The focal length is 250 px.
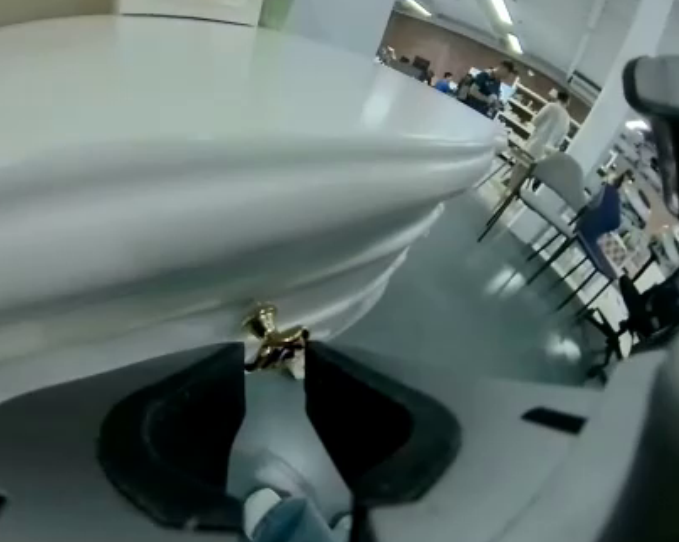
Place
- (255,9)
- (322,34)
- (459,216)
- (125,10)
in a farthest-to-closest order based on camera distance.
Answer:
(459,216) → (322,34) → (255,9) → (125,10)

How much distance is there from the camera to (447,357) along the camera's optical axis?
44.22 inches

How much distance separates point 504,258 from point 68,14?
2317 millimetres

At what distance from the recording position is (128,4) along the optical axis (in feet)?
0.321

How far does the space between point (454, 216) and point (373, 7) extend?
70.25 inches

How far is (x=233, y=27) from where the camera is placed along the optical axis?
0.495 feet

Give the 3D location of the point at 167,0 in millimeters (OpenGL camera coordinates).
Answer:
(-151, 260, -118)

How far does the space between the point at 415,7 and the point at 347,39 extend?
6248 mm

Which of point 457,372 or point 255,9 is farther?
point 457,372

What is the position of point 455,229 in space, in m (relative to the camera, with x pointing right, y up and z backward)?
(0.862, 0.276, -1.867)

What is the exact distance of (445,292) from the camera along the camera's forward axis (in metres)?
1.370

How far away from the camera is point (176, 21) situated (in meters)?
0.134

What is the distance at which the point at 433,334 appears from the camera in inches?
46.08

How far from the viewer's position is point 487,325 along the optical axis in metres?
1.326

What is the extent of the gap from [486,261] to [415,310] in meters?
0.844

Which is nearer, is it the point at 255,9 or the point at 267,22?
the point at 255,9

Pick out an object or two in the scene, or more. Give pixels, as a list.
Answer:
- small gold drawer knob (268,327)

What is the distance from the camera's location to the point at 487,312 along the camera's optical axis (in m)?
1.389
